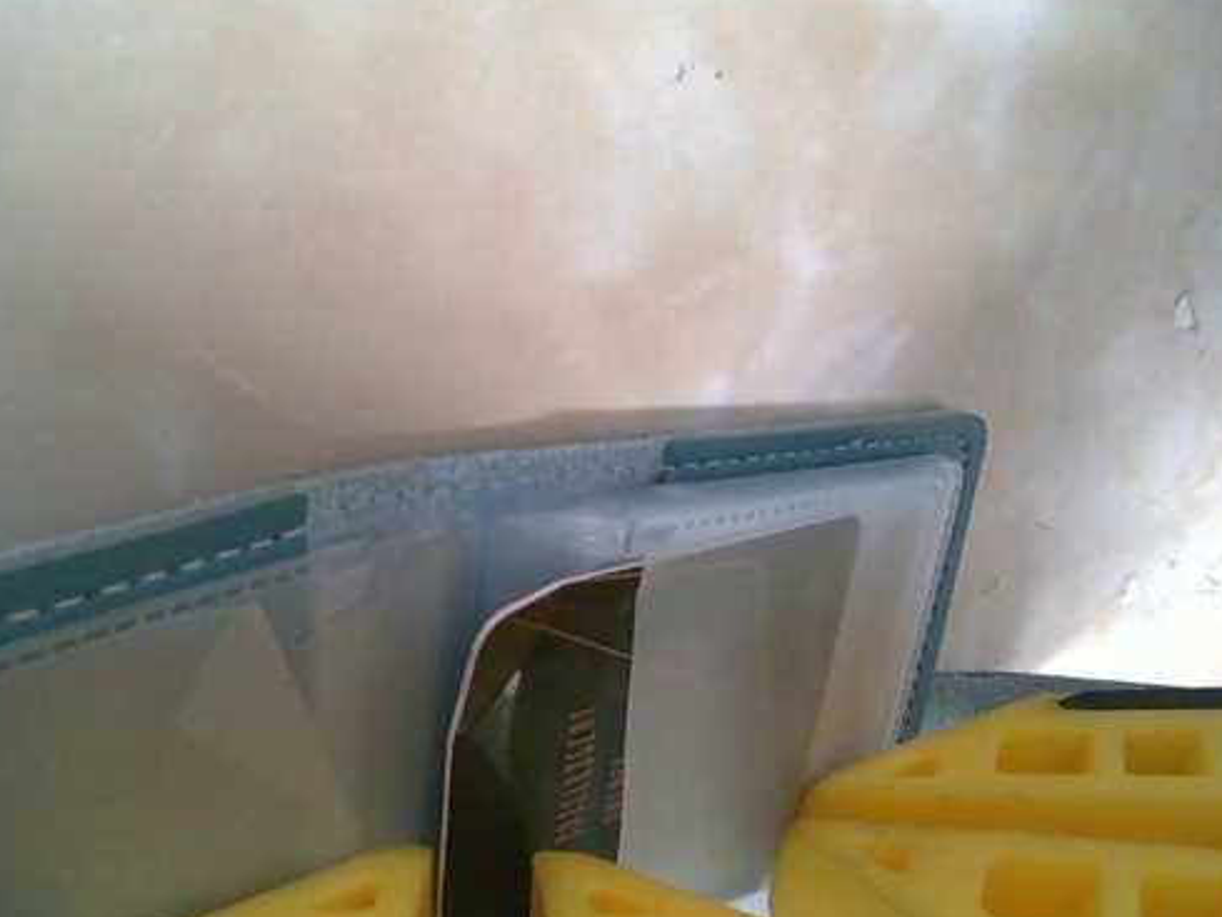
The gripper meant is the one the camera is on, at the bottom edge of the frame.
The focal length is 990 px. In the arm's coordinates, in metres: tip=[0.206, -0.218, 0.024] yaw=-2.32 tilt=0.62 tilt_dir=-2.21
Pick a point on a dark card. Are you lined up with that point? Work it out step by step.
Dark card: pixel (558, 730)
Going straight down, the gripper lands at: (486, 896)
Error right in the picture ≈ 0.008 m
Error up in the picture ≈ 0.015 m
Picture right, in the arm's axes = (cos(yaw), sin(yaw)) = (cos(-2.32), sin(-2.32)) = (-0.681, -0.732)
Picture up, in the arm's axes = (-sin(yaw), cos(yaw)) = (0.732, -0.681)
Move = error right · picture right + error up · picture up = 0.008 · (-0.681, -0.732) + 0.015 · (0.732, -0.681) = (0.006, -0.016) m
New position = tip + move = (0.206, -0.218) + (0.006, -0.016) = (0.212, -0.234) m
Distance to move = √(0.006² + (-0.016)²) = 0.017 m
Lined up (within 0.02 m)? 0.017 < 0.02, so yes
